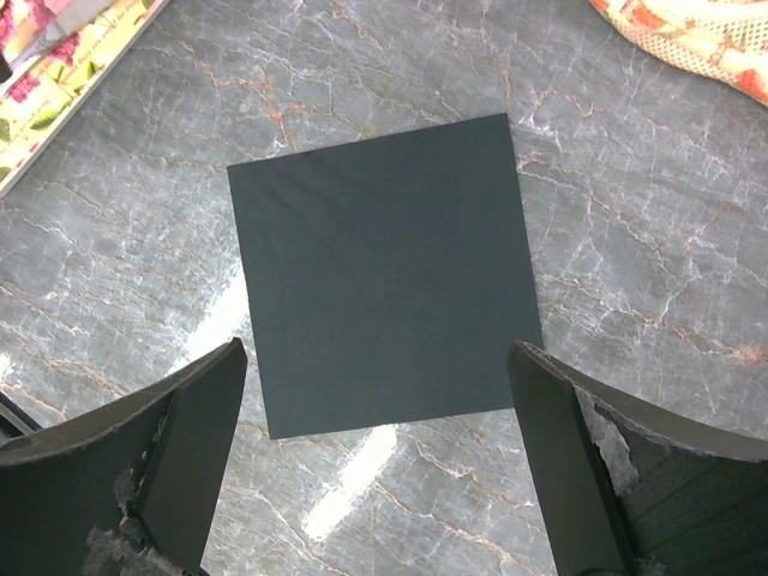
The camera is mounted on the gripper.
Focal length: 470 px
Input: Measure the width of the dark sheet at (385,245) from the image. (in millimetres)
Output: 198 mm
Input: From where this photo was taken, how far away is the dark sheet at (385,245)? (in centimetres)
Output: 33 cm
